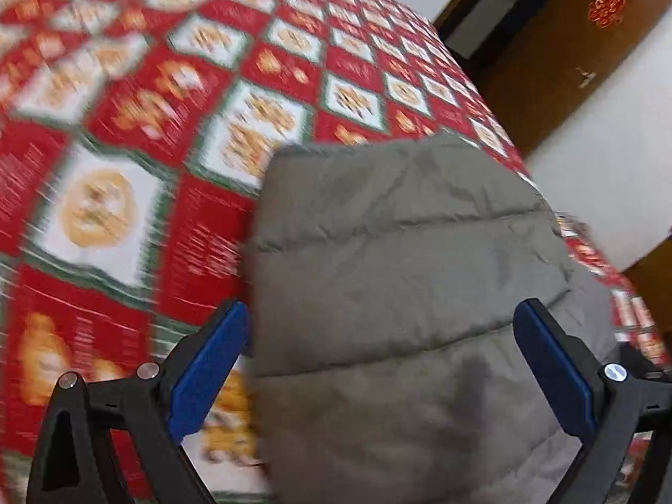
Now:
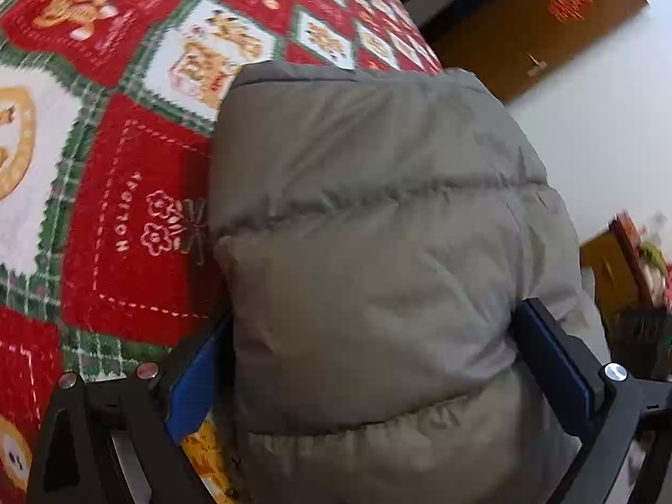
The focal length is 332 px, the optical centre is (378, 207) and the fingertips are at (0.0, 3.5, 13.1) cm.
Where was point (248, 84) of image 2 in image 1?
[279, 157]
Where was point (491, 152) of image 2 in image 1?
[448, 197]
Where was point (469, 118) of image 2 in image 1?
[431, 172]
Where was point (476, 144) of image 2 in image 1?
[436, 191]
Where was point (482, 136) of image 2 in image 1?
[441, 185]
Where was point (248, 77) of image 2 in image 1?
[279, 152]
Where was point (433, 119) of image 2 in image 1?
[403, 175]
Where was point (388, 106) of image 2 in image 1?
[371, 169]
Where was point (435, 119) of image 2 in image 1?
[404, 175]
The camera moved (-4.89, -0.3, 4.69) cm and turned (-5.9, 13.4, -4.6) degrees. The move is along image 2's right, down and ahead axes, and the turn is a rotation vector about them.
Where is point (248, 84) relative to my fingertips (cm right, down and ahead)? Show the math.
Match in image 1: (279, 157)
Lens distortion: too large to triangulate
Depth ≈ 11.2 cm
Right of the camera ≈ -4.9 cm
Down from the camera ≈ -4.6 cm
From the fingertips = (right, down, depth) - fingertips = (-4.9, -4.6, 11.2) - (0.0, 3.5, 13.1) = (-4.9, -8.1, -1.9) cm
Would the fingertips close on that exact spot? no
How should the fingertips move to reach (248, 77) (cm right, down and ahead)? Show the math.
Match in image 1: (279, 152)
Lens distortion: too large to triangulate
Depth ≈ 11.3 cm
Right of the camera ≈ -5.0 cm
Down from the camera ≈ -5.0 cm
From the fingertips = (right, down, depth) - fingertips = (-5.0, -5.0, 11.3) - (0.0, 3.5, 13.1) = (-5.0, -8.5, -1.8) cm
Would the fingertips close on that exact spot? no
